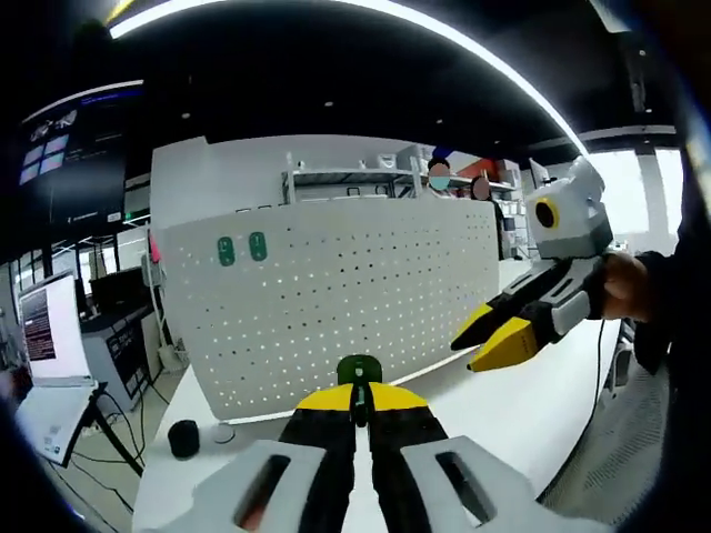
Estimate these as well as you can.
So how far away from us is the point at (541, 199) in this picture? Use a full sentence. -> The z-distance from the camera to the point at (541, 199) is 14.3 cm.
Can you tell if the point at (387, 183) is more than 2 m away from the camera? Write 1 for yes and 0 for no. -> 1
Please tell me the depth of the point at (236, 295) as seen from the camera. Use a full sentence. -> The point at (236, 295) is at a depth of 33.0 cm.
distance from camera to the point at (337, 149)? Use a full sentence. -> Relative to the camera, the point at (337, 149) sits at a depth of 290.9 cm.
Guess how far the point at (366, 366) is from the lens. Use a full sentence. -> Looking through the camera, the point at (366, 366) is about 11.9 cm away.
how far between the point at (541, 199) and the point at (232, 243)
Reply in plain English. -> Straight-line distance, the point at (541, 199) to the point at (232, 243): 38.5 cm.
